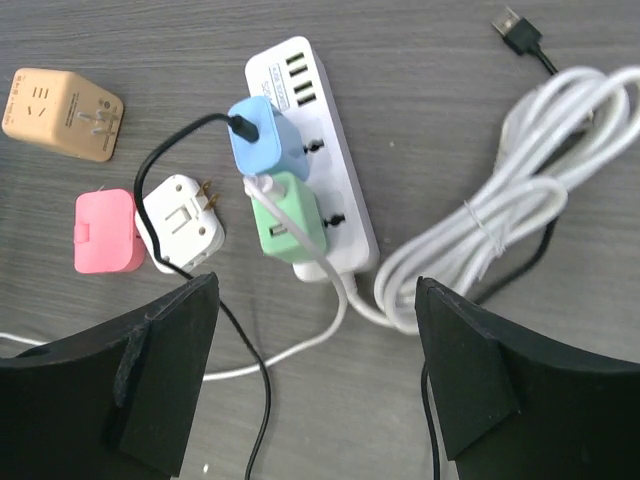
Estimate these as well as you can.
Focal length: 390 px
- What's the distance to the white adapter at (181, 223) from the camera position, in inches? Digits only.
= 11.3
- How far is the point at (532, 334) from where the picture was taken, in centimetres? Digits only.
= 9.1
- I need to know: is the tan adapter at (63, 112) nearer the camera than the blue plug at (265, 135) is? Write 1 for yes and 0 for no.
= 0
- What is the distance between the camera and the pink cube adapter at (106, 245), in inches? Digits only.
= 11.9
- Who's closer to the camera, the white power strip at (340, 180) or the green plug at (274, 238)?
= green plug
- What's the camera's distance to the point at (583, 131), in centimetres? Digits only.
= 21.9
